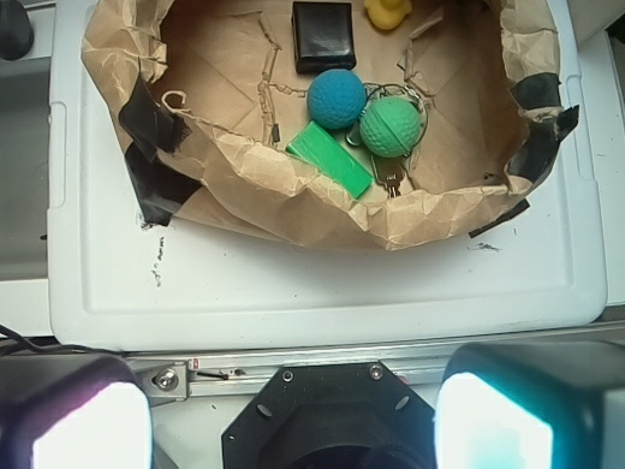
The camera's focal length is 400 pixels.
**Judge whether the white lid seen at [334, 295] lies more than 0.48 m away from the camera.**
No

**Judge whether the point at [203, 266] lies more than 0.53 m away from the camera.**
No

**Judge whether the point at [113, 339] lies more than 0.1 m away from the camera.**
Yes

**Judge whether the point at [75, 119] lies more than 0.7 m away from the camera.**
No

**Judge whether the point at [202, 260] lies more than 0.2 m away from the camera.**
Yes

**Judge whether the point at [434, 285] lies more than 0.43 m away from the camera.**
No

